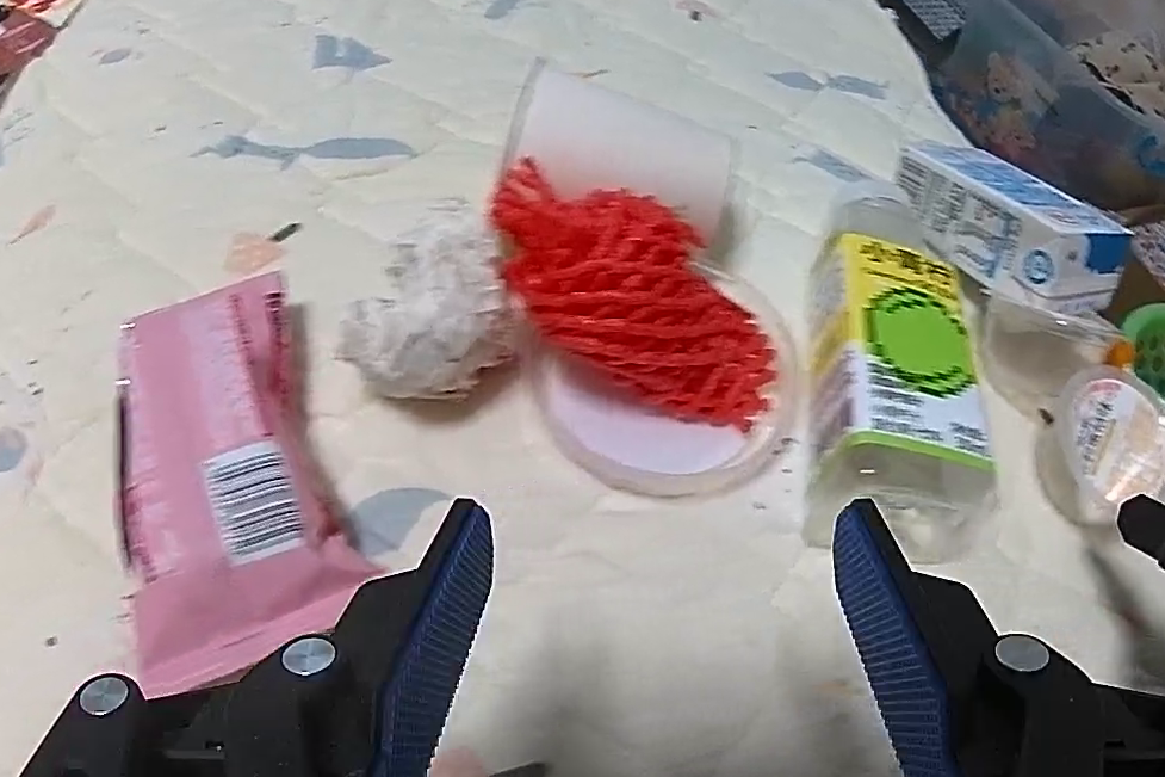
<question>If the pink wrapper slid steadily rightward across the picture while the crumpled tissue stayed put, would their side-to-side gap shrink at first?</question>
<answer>yes</answer>
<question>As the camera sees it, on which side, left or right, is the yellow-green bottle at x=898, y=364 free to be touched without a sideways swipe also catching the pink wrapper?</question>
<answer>right</answer>
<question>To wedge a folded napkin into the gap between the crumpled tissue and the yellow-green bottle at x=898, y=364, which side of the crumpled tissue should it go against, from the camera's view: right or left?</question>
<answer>right</answer>
